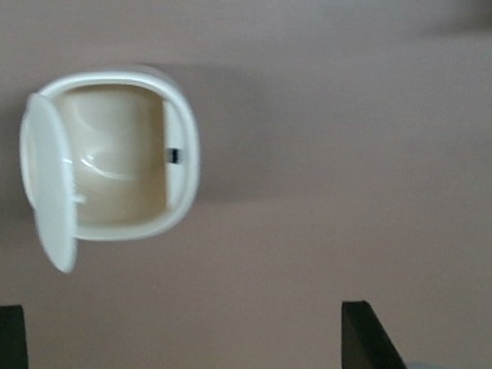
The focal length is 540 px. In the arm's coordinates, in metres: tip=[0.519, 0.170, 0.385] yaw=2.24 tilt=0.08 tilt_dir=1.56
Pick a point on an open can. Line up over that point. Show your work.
Open can: pixel (191, 156)
Going straight down, the gripper lands at: (190, 126)
Error right in the picture ≈ 0.000 m
Error up in the picture ≈ -0.023 m
Picture right, in the arm's axes = (cos(yaw), sin(yaw)) = (cos(2.24), sin(2.24)) = (-0.620, 0.784)
Picture up, in the arm's axes = (-sin(yaw), cos(yaw)) = (-0.784, -0.620)
Move = error right × picture right + error up × picture up = 0.000 × (-0.620, 0.784) + (-0.023) × (-0.784, -0.620) = (0.018, 0.014) m
Target = tip + move = (0.519, 0.170) + (0.018, 0.014) = (0.537, 0.184) m
Distance to move = √(0.018² + 0.014²) = 0.023 m
Already lined up (within 0.02 m)? 0.023 ≥ 0.02, so no
